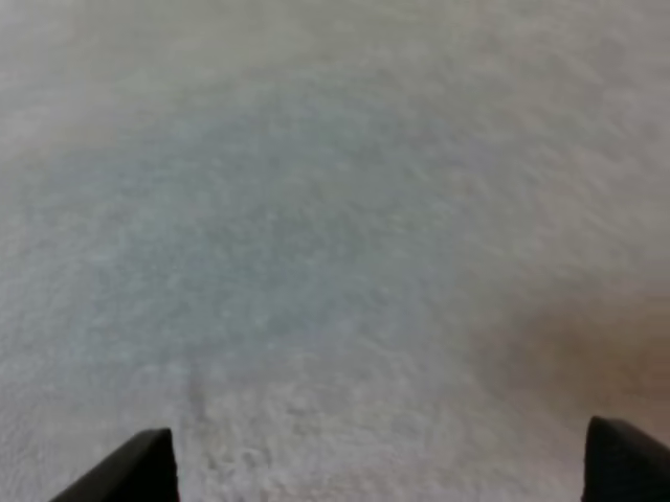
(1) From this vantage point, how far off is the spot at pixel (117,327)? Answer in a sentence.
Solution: The camera sees the spot at pixel (117,327) at a depth of 38.3 cm.
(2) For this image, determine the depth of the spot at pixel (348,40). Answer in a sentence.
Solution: The depth at the spot at pixel (348,40) is 36.8 cm.
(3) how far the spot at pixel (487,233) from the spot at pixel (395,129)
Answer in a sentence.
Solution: The Euclidean distance from the spot at pixel (487,233) to the spot at pixel (395,129) measures 7.8 cm.
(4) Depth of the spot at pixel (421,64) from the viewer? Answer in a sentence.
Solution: From the viewpoint of this photo, the spot at pixel (421,64) is 35.0 cm away.
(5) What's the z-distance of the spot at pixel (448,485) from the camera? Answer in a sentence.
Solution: The depth at the spot at pixel (448,485) is 30.5 cm.
